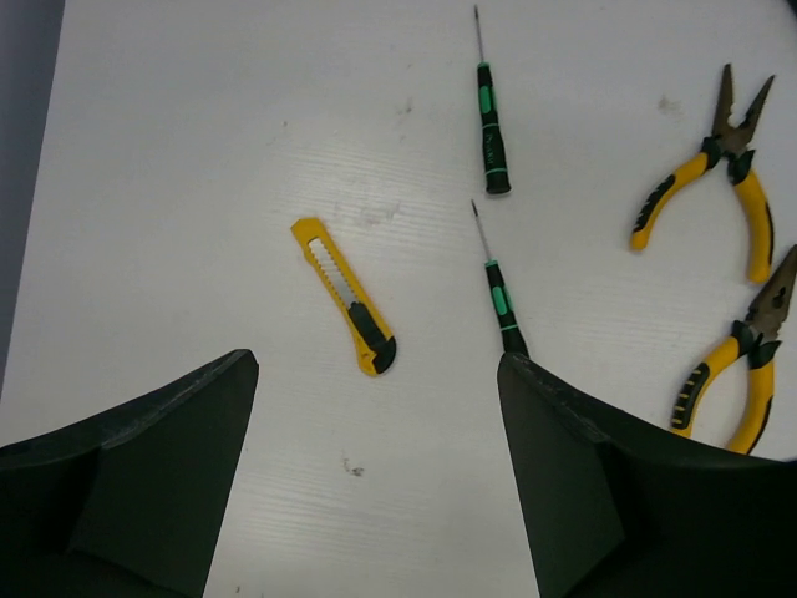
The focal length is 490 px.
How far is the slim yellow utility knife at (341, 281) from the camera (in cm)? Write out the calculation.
Actual size ~ 12.5 cm
Edges: (310, 218), (385, 370)
Apparent size = sqrt((385 - 310)**2 + (370 - 218)**2) = 169 px
Depth = focal length * actual size / apparent size = 490 * 12.5 / 169 = 36.2 cm
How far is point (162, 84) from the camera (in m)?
0.38
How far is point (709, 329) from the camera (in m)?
0.35
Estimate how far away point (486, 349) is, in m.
0.36
